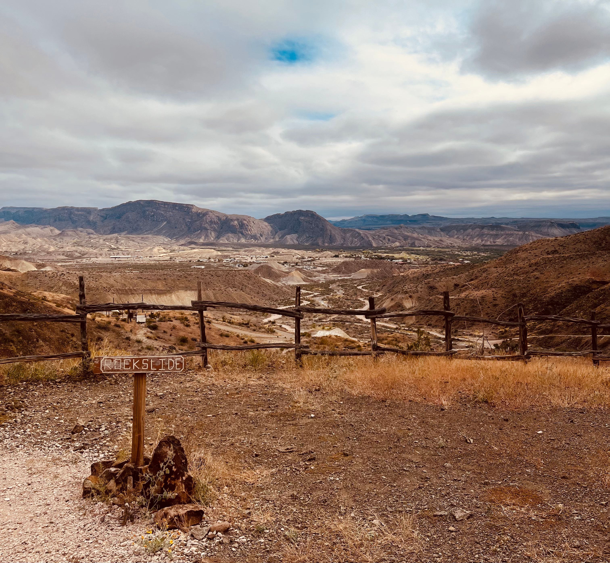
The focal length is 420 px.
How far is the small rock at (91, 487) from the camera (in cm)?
464.5
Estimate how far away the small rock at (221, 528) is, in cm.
414.8
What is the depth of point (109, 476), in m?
4.742
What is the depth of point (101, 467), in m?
4.898
